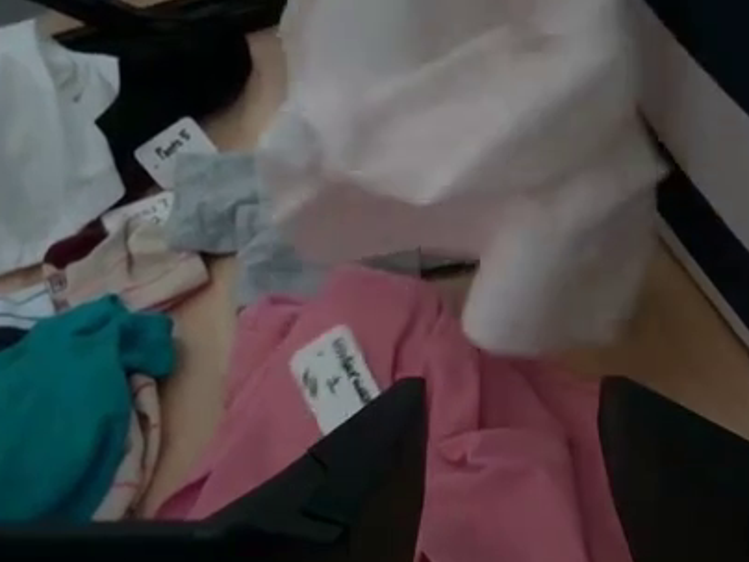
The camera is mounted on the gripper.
(1) If x were measured rightward from the left edge, which of the pink garment at (521, 544) and the image centre would have the higher x, the object or the centre?
Solution: the object
(2) If the pink garment at (521, 544) were shoved to the left across the picture, would it head toward the middle or the edge?
Solution: the middle
